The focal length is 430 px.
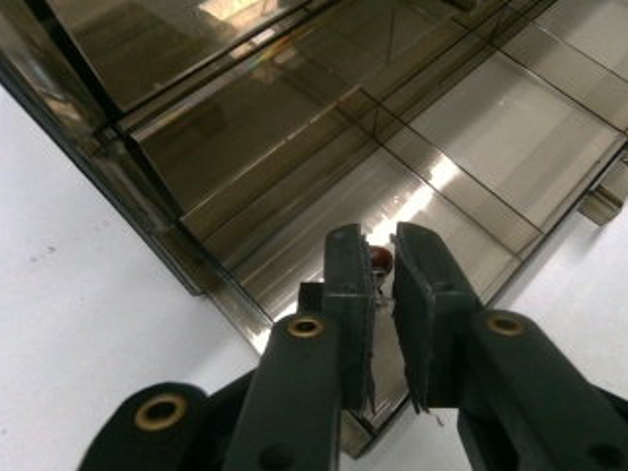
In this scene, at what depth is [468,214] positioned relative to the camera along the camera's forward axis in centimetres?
14.0

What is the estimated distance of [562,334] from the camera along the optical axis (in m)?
0.123

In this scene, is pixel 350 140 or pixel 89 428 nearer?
pixel 89 428

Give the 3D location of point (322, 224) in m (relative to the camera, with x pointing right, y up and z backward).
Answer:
(0.003, 0.004, -0.140)

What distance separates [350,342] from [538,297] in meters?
0.085

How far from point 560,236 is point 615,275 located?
20 mm

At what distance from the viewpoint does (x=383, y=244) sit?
13.4 cm

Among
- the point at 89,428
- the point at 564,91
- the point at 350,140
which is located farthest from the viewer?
the point at 564,91

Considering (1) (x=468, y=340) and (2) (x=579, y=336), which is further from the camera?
(2) (x=579, y=336)

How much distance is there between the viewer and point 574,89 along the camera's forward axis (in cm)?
16.4

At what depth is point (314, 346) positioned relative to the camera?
6.3 centimetres

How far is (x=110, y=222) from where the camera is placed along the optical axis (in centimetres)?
14.6

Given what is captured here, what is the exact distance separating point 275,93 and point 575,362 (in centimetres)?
11.2

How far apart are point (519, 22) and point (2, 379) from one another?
0.229m

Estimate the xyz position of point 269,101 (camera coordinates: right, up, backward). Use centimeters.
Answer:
(-1.0, 3.0, -9.5)

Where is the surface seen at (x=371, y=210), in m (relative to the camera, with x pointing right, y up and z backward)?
(0.019, 0.008, -0.142)

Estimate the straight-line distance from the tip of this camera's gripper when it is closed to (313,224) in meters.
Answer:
0.033

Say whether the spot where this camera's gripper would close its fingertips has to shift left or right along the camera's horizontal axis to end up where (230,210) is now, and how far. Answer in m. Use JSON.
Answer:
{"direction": "left", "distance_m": 0.037}

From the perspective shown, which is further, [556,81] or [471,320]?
[556,81]

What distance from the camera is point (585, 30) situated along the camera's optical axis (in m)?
0.179

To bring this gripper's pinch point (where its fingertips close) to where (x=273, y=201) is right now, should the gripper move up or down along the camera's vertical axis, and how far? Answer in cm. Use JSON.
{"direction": "up", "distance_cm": 1.8}

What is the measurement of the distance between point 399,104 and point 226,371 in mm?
105

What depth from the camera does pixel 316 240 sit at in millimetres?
138

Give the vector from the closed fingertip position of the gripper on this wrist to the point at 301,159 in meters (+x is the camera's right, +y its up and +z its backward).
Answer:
(-0.019, 0.030, -0.015)

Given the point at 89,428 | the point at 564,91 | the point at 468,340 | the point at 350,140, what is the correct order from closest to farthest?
the point at 468,340, the point at 89,428, the point at 350,140, the point at 564,91

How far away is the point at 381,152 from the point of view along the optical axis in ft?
0.501

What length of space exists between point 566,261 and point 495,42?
9.8 centimetres
